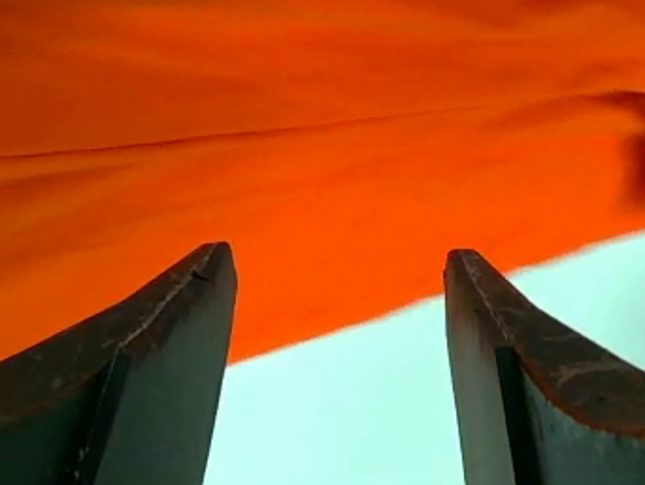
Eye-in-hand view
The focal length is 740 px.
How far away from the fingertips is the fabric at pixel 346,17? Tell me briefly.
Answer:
Something like 0.092 m.
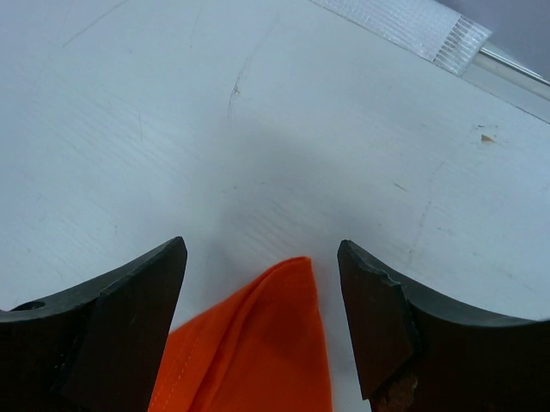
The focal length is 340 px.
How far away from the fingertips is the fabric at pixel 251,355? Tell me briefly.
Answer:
Something like 0.059 m.
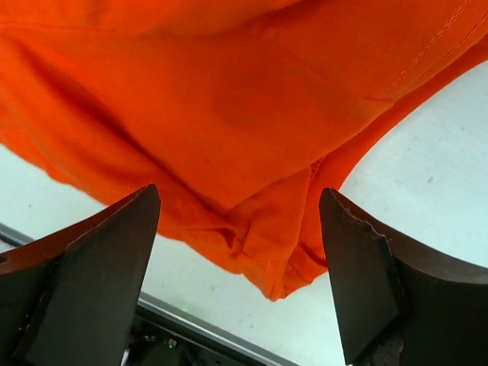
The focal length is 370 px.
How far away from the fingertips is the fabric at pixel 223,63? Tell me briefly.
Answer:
Something like 0.065 m.
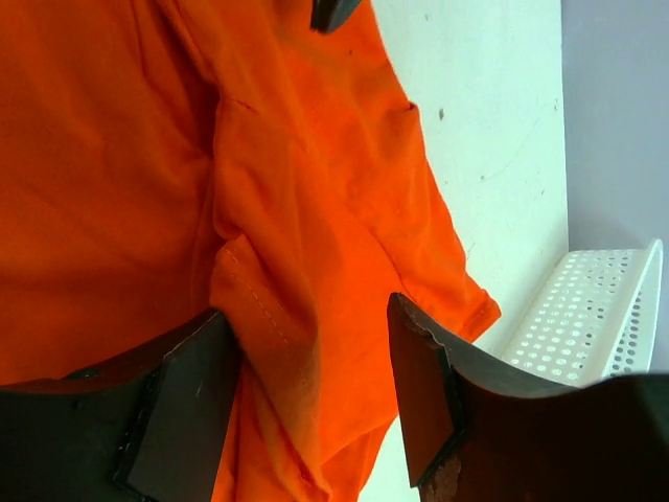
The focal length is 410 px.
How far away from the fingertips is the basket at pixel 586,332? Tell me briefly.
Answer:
Something like 0.306 m.
